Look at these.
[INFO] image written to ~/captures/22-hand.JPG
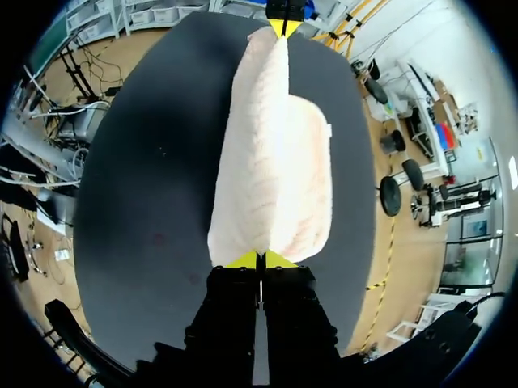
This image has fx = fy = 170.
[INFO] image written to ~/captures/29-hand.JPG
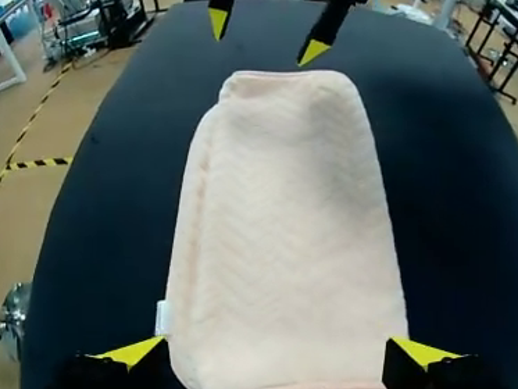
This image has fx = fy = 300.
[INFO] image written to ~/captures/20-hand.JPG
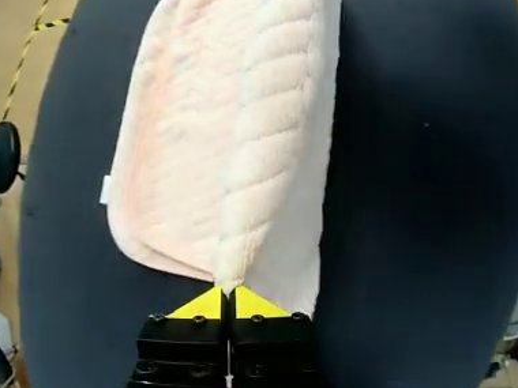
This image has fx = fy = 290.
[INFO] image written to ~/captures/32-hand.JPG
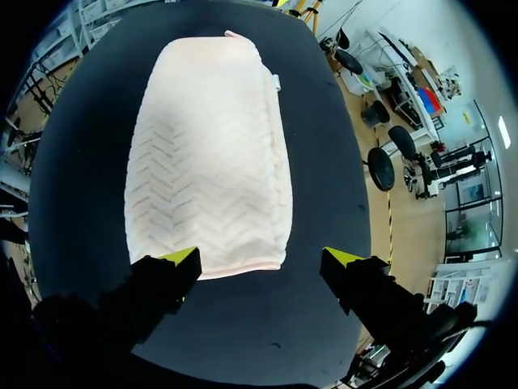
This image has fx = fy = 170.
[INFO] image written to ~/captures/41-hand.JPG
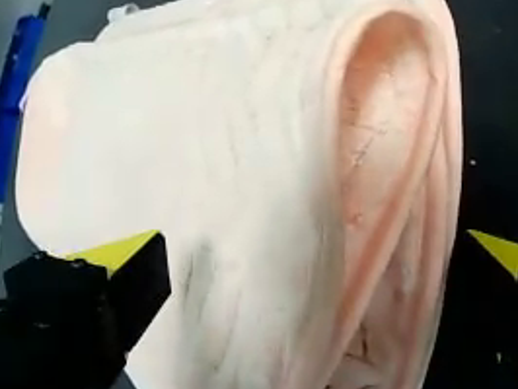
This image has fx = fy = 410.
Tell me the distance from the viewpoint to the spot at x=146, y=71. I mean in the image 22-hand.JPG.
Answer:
26.6 cm
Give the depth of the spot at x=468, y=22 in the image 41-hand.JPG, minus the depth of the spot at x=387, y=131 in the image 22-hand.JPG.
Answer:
-145.1 cm
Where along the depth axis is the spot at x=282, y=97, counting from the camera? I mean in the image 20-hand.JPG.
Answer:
12.2 cm
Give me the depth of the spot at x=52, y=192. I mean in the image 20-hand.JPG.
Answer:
30.3 cm
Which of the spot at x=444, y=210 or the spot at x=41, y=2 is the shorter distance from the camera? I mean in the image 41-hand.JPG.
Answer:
The spot at x=444, y=210
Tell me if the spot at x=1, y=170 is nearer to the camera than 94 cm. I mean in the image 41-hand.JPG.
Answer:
No
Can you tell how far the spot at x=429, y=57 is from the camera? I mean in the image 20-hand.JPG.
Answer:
24.7 cm
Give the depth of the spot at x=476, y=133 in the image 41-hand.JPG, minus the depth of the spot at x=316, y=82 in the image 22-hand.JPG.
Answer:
-29.5 cm
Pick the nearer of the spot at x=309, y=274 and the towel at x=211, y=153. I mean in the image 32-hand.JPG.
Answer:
The towel at x=211, y=153
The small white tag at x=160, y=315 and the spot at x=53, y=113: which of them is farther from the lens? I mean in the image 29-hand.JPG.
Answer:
The spot at x=53, y=113
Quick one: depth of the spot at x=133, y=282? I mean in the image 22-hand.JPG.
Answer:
20.1 cm
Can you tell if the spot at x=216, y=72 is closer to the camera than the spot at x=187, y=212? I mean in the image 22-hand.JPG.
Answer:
No
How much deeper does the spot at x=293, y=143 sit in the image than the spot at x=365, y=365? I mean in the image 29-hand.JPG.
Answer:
11.6 cm
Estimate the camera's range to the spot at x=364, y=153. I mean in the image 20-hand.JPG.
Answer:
25.8 cm
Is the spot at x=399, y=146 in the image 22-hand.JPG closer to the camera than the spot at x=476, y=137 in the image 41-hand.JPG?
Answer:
No
